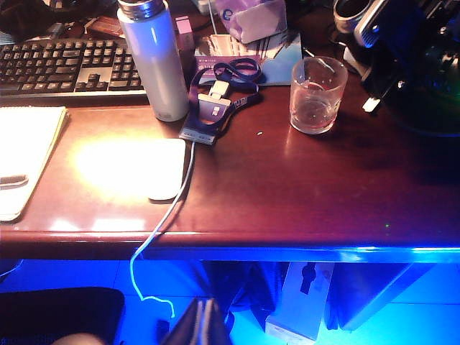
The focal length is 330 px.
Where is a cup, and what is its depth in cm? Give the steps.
Pixel: (320, 77)
Endpoints: (313, 133), (321, 56)
Size in the image = sqrt((321 - 313)^2 + (133 - 56)^2) = 77 px
Physical size: about 11.2 cm
Depth = focal length * physical size / size in the image = 330 * 11.2 / 77 = 48.0 cm
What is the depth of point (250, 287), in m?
0.940
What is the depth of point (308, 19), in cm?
68.9
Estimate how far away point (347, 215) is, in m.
0.432
